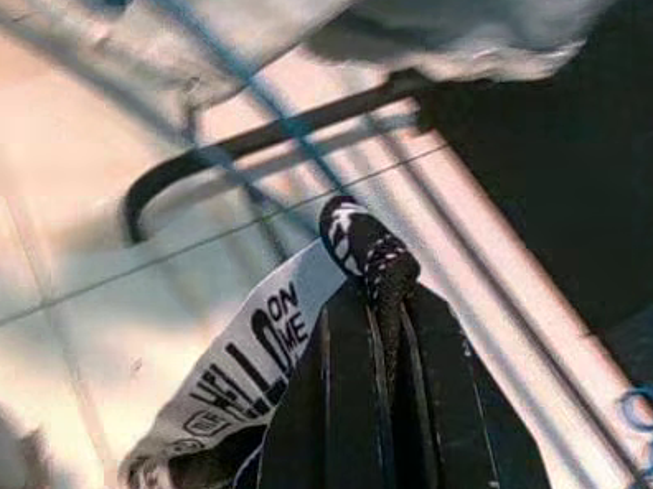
Work out whether pixel (221, 353) or pixel (50, 231) is the more distant one.
Answer:
pixel (50, 231)
In this photo, does pixel (238, 402) lie less than 30 cm from the point the shot was taken from? (yes/no)
Answer:
yes
In this picture, how far from the camera is pixel (145, 307)? Roughly is fine.
Answer:
~85 cm
